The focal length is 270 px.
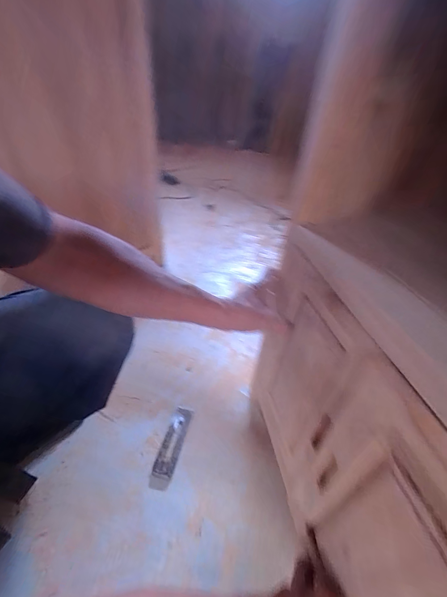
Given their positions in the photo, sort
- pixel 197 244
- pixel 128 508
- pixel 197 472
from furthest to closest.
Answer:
pixel 197 244 > pixel 197 472 > pixel 128 508

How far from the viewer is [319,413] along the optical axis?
1.186 feet

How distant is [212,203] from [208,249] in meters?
0.799

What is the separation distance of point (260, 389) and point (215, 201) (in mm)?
1720

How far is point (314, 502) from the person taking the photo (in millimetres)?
372

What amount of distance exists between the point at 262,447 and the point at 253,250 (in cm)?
97.0

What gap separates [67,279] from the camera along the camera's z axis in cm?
32.2

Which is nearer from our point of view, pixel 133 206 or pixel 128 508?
pixel 128 508

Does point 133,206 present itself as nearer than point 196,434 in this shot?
No

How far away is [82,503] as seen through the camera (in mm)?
499

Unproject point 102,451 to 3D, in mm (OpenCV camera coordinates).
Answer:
(-254, 320, 569)

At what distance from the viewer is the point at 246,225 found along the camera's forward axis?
1.684m

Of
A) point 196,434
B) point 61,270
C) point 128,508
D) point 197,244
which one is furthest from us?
point 197,244

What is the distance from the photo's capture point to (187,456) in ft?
1.875

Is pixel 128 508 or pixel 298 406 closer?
pixel 298 406

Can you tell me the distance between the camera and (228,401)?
67.7cm

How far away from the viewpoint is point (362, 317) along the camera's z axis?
0.270 meters

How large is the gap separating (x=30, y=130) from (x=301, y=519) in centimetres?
117.1

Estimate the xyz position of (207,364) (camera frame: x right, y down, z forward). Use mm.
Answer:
(-45, 185, 765)

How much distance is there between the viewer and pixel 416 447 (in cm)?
20.0

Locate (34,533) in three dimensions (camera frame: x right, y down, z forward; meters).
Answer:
(-0.316, 0.393, 0.456)

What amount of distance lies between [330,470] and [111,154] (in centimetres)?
99.0

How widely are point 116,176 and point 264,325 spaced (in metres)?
0.785
